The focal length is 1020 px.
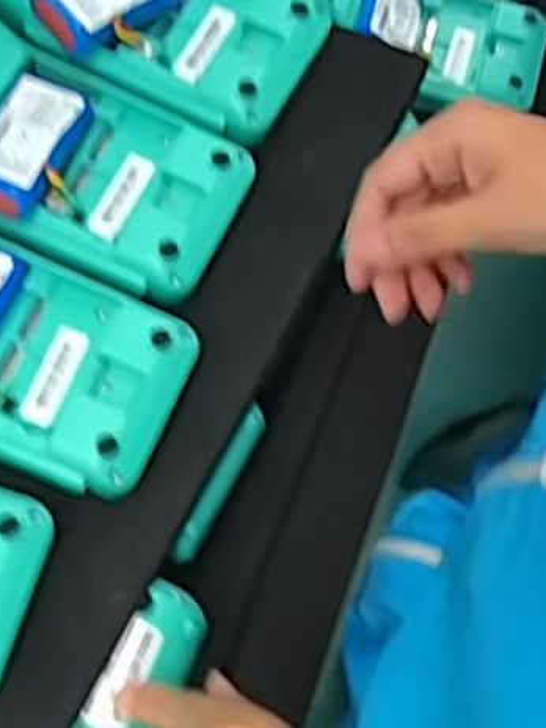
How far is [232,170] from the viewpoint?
1.382 feet

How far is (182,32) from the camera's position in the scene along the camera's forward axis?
45.2 centimetres

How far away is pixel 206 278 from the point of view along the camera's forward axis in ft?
1.381

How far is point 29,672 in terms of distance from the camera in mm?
372

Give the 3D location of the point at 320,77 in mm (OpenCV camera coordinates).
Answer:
(21, -131, 457)

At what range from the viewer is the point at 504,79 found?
1.892ft

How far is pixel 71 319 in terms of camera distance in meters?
0.413

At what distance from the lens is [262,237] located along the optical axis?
43.1cm

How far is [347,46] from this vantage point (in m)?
0.463

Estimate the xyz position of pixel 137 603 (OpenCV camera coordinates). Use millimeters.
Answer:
(-52, 90, 397)

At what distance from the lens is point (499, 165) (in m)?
0.368

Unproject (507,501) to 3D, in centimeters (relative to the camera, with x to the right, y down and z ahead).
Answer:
(5.8, 3.3, 26.3)
